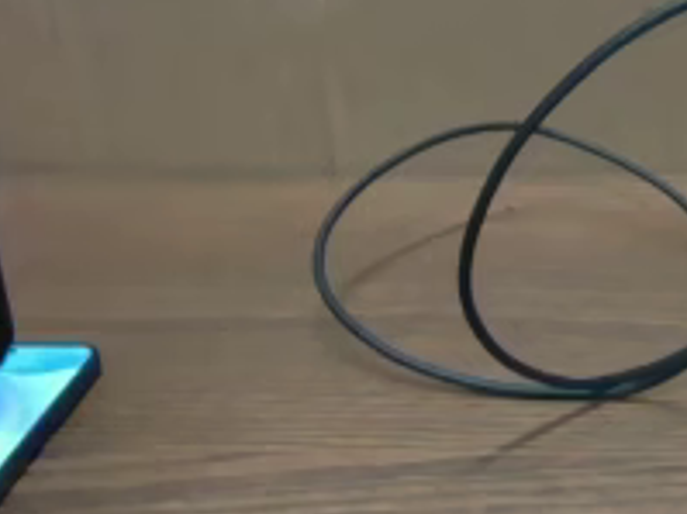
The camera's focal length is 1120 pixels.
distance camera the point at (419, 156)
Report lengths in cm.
64.2
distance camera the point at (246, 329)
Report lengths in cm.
51.7
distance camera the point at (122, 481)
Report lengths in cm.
43.2
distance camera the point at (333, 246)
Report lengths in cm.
58.2
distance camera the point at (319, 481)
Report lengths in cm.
41.3
